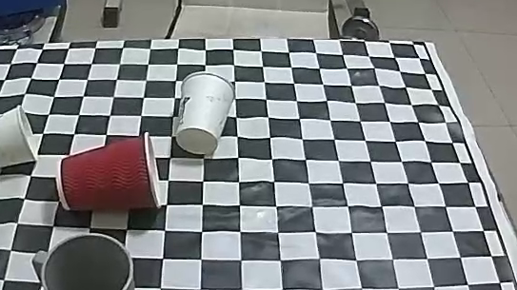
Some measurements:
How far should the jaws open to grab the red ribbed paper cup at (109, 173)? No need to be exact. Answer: Maybe 8 cm.
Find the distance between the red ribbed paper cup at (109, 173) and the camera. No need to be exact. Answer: The depth is 64 cm.
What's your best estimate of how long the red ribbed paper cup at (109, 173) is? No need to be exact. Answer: About 12 cm, I think.
